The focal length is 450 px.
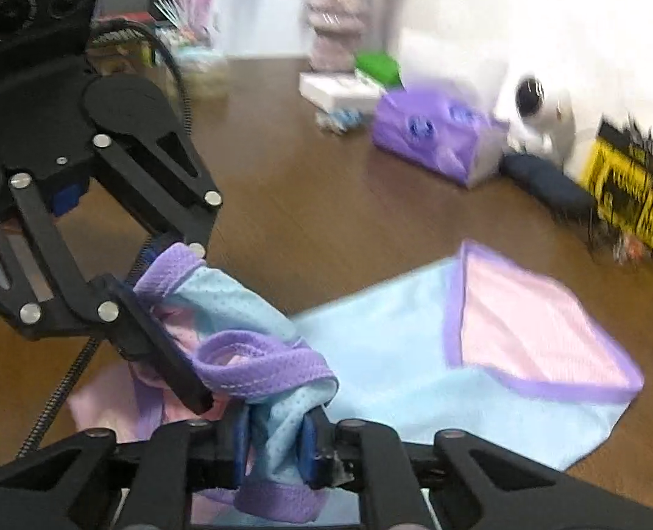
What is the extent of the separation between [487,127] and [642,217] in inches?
7.57

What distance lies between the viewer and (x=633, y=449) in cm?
21.9

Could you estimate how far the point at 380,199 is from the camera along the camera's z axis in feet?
1.440

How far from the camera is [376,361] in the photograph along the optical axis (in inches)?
9.80

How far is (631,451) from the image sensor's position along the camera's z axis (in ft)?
0.717

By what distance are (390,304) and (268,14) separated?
4.366 feet

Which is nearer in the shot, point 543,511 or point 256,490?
point 543,511

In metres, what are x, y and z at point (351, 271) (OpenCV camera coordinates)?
(0.019, 0.005, 0.338)

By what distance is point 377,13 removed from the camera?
829 mm

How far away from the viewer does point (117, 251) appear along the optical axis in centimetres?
32.9

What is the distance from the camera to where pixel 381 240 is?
0.378 m

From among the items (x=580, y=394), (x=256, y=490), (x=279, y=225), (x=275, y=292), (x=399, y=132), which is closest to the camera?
(x=256, y=490)

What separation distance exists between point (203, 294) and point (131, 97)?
90 mm

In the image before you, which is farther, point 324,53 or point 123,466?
point 324,53

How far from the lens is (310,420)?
0.365ft

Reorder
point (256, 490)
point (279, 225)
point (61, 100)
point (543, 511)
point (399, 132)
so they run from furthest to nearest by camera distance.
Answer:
point (399, 132) → point (279, 225) → point (61, 100) → point (256, 490) → point (543, 511)

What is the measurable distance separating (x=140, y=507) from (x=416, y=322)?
0.237 meters

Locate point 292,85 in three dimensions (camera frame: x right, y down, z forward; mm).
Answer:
(-55, -323, 770)

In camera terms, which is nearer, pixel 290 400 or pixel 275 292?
pixel 290 400

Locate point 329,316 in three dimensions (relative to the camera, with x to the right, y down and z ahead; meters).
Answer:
(0.002, 0.031, 0.279)

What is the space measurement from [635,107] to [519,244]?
0.280m

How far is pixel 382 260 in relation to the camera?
0.353m

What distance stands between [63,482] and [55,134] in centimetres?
13.6
